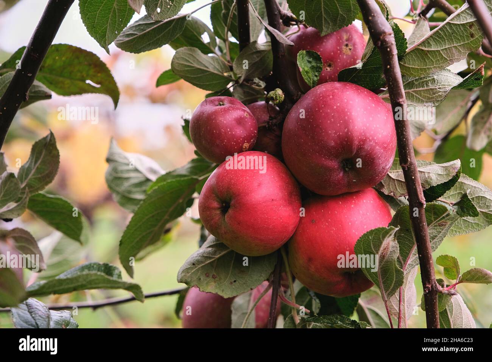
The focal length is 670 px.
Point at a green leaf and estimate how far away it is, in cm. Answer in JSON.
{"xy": [85, 281], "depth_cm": 43.4}
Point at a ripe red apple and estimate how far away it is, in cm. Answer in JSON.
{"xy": [339, 139], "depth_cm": 41.8}
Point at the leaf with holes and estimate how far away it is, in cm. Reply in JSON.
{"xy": [224, 269], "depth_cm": 46.6}
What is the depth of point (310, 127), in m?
0.42
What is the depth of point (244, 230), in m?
0.43
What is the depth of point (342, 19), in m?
0.43
